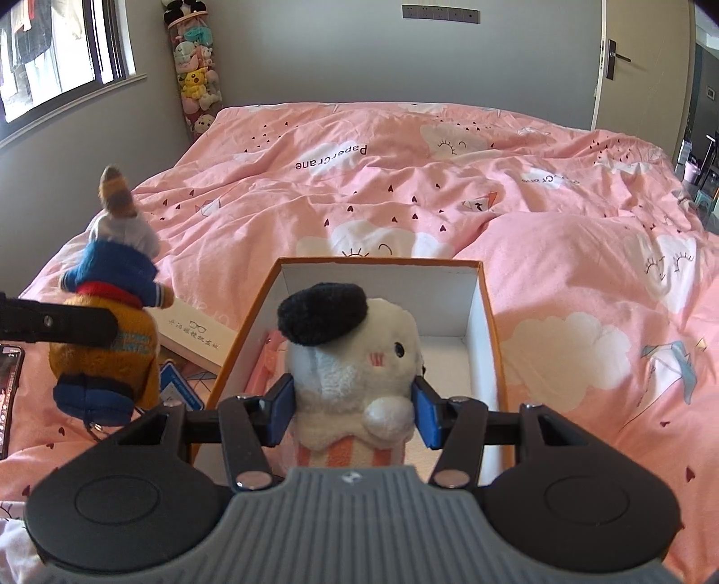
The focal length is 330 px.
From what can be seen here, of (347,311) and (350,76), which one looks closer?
(347,311)

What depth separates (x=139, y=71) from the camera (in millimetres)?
1277

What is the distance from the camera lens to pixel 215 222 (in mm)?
534

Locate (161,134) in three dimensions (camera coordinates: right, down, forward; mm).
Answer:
(-1160, -1012, 1614)

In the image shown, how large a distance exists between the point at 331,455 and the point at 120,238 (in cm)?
15.7

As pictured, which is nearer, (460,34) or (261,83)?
(460,34)

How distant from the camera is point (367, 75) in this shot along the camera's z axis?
162.8cm

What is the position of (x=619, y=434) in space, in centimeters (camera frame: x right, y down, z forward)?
(27.0, 13.4, 24.3)

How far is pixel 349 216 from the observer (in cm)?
52.8

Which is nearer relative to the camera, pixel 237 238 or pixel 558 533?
pixel 558 533

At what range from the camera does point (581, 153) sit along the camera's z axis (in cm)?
81.3

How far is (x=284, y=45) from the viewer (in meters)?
1.543

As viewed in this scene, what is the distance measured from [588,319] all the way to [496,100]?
1.837 metres

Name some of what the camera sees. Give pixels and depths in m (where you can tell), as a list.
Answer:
- pink duvet [449,179]: 0.646 m
- plush hanger [195,76]
- black cap [323,314]: 0.127 m
- white glasses box [193,332]
- orange box [487,314]: 0.280 m
- phone [9,399]

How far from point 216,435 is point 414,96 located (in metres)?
2.049

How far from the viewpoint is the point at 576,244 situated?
0.393 m

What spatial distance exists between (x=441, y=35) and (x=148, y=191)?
1.710 meters

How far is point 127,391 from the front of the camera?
0.140m
